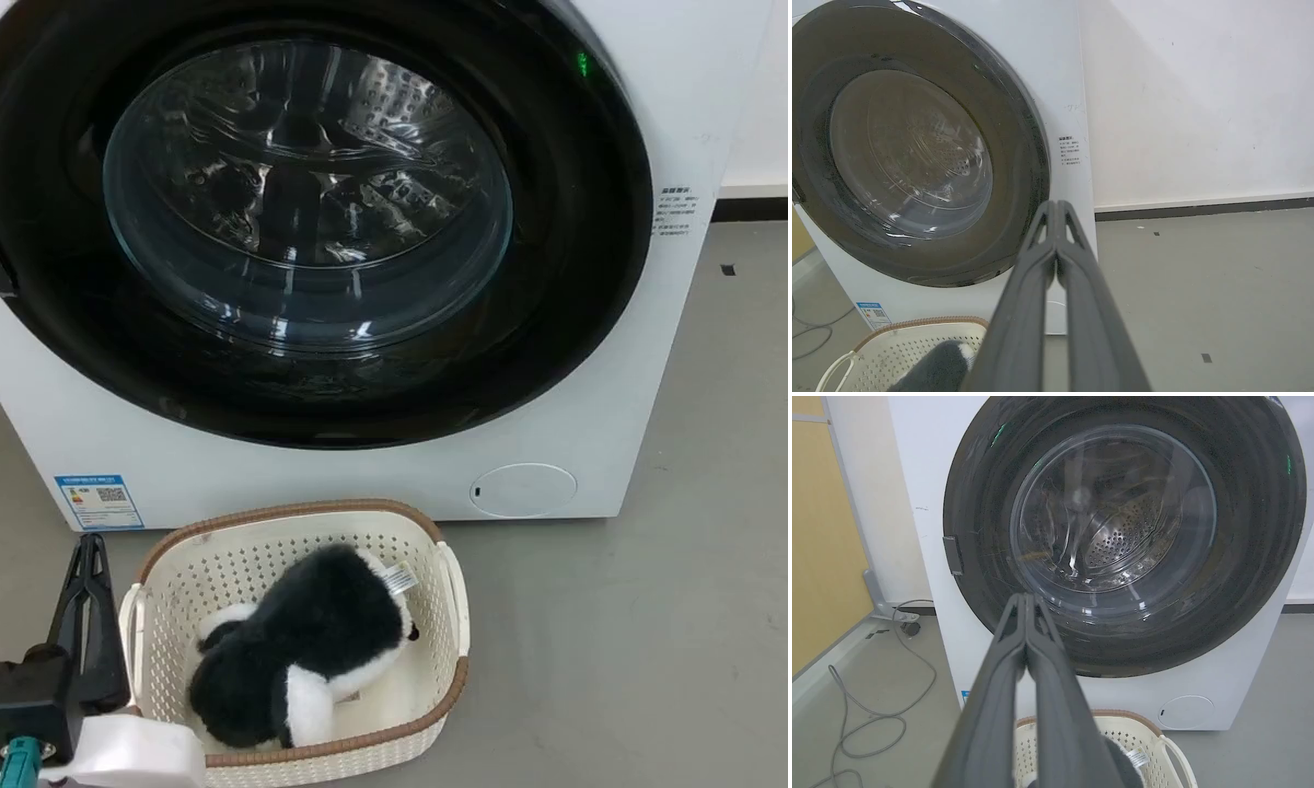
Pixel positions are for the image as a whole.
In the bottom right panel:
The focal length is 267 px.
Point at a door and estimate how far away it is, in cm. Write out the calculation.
Pixel: (1252, 558)
Edge pixels: (946, 537), (1299, 537)
Span in the image = 1299 - 946 = 353 px
Real span ≈ 48.9 cm
Depth = focal length × real span / span in the image = 267 × 48.9 / 353 = 37.0 cm
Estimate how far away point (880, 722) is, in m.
0.716
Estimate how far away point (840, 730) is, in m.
0.702
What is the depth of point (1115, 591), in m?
0.487
